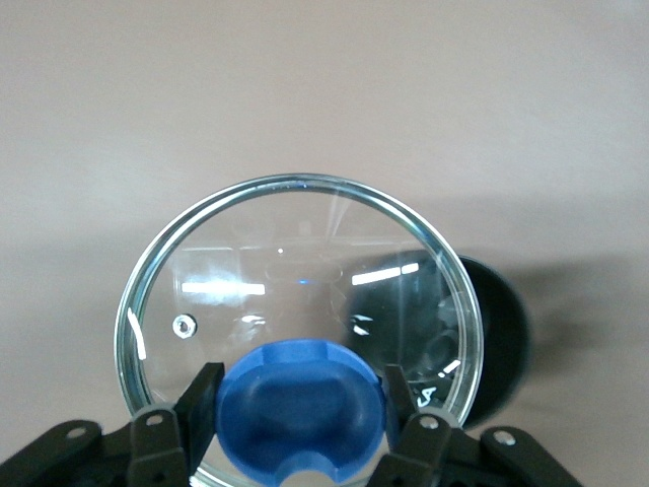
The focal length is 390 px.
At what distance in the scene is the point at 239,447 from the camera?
0.132 metres

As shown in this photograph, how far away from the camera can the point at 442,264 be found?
177 millimetres

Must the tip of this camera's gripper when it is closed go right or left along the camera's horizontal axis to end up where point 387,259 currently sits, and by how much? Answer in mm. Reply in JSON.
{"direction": "right", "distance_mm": 38}

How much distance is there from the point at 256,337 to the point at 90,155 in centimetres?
33.0

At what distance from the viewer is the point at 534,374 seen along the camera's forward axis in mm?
438

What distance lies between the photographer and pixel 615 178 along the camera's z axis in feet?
1.373

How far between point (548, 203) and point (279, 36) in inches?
13.08

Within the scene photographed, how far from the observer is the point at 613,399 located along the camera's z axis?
0.442 m

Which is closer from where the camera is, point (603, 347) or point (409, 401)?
point (409, 401)

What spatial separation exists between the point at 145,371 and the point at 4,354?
0.365 metres

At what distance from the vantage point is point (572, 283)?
0.429 meters

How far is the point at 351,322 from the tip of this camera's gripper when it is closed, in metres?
0.044

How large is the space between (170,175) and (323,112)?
0.173 meters

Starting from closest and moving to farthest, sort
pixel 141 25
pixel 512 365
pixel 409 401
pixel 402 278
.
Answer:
pixel 409 401 → pixel 402 278 → pixel 512 365 → pixel 141 25

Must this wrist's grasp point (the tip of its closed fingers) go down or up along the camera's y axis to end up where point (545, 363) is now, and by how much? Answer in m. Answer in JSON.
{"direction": "down", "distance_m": 0.068}

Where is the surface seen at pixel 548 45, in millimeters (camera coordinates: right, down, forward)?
(228, -209, 402)

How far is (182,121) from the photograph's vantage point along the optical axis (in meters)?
0.404

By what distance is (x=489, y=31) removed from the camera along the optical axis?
0.400 meters

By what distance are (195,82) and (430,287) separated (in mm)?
341

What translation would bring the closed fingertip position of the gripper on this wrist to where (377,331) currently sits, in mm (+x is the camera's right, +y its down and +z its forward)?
(35, -22, 27)

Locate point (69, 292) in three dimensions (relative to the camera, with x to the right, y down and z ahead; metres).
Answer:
(-0.279, 0.048, 0.421)

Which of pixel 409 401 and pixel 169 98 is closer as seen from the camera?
pixel 409 401

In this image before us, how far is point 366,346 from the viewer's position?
0.641 feet

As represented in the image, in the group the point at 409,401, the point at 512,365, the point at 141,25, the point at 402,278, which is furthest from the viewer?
the point at 141,25

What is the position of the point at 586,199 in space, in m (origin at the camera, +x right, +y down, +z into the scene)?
(0.279, -0.052, 0.420)

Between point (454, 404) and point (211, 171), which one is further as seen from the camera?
point (211, 171)
